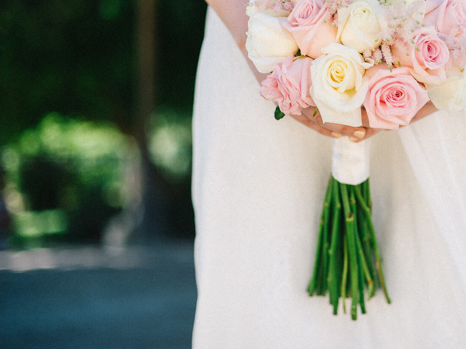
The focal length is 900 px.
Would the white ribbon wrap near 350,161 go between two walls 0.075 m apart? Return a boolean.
true

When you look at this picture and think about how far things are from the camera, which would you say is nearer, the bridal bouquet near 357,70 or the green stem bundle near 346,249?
the bridal bouquet

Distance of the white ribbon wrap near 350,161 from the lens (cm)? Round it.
96 cm

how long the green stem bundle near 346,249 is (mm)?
145 mm

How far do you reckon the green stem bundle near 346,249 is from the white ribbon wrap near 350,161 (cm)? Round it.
10 cm

